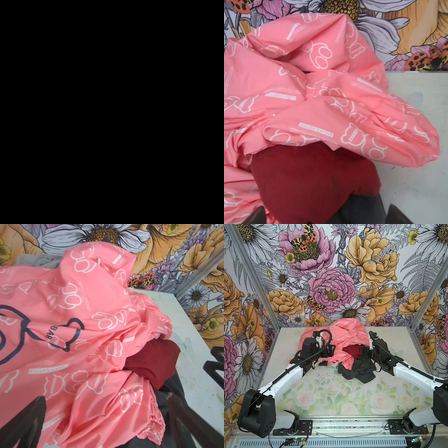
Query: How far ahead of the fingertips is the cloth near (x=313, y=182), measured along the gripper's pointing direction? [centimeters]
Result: Roughly 5.5 cm.
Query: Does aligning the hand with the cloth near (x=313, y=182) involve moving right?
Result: No.
